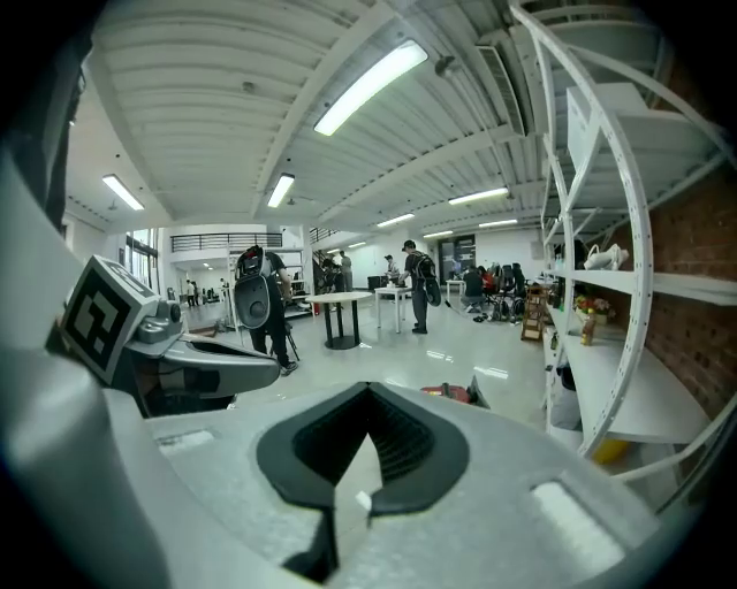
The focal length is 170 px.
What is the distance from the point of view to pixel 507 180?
2.410 metres

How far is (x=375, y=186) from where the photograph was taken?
3.001 metres

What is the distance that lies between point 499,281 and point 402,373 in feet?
14.224

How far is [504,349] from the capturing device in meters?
1.895

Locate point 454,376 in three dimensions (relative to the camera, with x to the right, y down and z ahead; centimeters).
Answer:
(80.7, 78.0, 152.6)

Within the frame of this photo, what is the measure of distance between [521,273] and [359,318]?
4.127m

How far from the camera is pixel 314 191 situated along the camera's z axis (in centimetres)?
315.3

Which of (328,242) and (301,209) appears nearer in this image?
(301,209)

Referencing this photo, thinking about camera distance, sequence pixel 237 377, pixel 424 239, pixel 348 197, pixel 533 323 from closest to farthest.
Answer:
pixel 237 377 → pixel 533 323 → pixel 348 197 → pixel 424 239

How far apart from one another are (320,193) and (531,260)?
5.953 meters

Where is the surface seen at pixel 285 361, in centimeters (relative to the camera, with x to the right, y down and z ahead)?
(-98.6, 73.9, 180.1)

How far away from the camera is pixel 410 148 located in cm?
207.9

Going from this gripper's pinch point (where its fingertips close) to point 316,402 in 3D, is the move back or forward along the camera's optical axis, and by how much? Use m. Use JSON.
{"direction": "back", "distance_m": 0.028}

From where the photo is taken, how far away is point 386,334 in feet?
9.525

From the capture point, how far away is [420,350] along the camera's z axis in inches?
86.02

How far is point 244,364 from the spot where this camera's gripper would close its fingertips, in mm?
105

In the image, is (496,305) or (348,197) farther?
(348,197)

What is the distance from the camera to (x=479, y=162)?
2259 mm

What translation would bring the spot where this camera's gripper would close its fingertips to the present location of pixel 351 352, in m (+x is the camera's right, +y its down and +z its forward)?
(-0.257, 0.688, 2.145)

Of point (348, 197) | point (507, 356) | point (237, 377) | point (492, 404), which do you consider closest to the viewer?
point (237, 377)

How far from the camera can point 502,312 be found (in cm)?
306.1

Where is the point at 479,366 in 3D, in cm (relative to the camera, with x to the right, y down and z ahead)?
(116.5, 75.0, 163.6)

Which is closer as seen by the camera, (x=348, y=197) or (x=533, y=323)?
(x=533, y=323)

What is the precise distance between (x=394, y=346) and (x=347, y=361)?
0.708m

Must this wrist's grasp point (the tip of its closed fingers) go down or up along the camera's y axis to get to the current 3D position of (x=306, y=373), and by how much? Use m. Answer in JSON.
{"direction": "down", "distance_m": 0.785}

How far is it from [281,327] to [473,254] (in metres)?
5.203

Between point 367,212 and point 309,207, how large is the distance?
5.024ft
